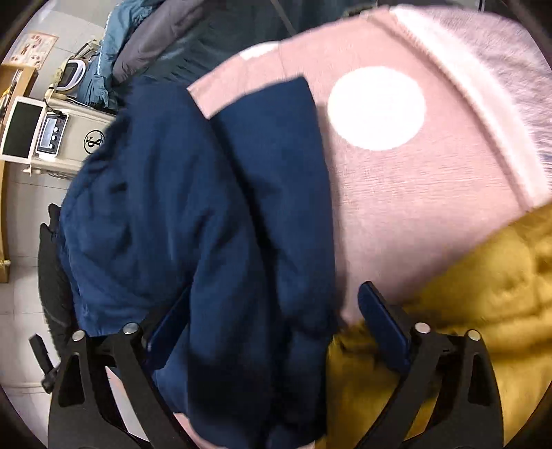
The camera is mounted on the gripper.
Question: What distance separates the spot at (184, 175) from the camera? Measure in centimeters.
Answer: about 11.8 cm

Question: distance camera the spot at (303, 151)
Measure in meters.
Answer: about 0.120 m

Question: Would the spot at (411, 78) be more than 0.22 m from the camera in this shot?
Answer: no

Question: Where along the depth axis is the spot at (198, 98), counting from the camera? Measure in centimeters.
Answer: about 21.6 cm

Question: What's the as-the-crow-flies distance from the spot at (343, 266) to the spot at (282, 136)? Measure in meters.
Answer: about 0.092 m

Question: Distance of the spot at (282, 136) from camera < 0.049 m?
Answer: no

